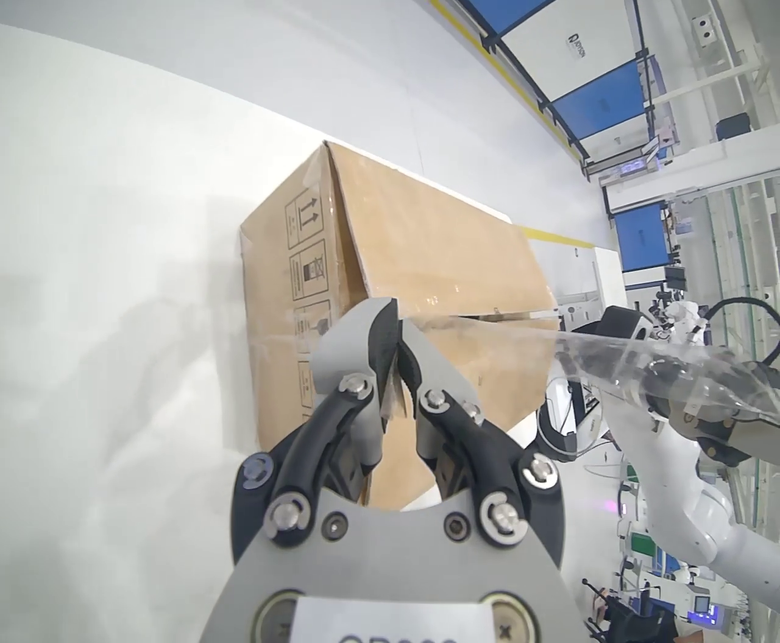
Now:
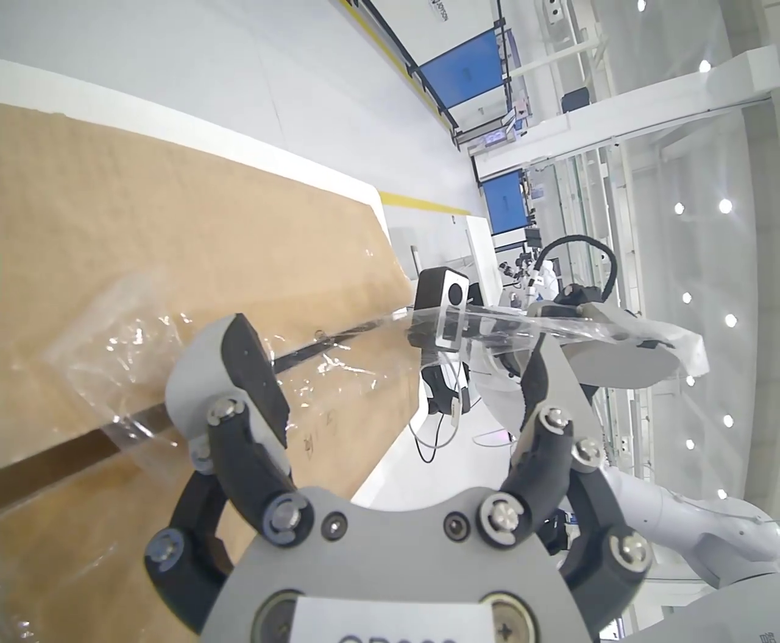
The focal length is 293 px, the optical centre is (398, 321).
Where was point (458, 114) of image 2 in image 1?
[590, 145]
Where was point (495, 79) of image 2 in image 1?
[636, 108]
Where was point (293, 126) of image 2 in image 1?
[431, 164]
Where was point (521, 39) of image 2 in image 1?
[667, 64]
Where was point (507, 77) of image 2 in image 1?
[649, 104]
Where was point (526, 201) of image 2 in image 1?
[669, 236]
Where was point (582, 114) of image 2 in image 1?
[741, 141]
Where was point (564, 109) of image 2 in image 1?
[719, 136]
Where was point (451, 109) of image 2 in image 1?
[583, 140]
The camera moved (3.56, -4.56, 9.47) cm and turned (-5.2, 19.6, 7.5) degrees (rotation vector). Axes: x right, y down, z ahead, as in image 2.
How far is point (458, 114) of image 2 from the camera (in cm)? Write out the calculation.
Same point in image 1: (590, 145)
Lens distortion: too large to triangulate
Depth: about 473.8 cm
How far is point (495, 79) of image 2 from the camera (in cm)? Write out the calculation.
Same point in image 1: (636, 108)
Lens distortion: too large to triangulate
Depth: about 380.9 cm
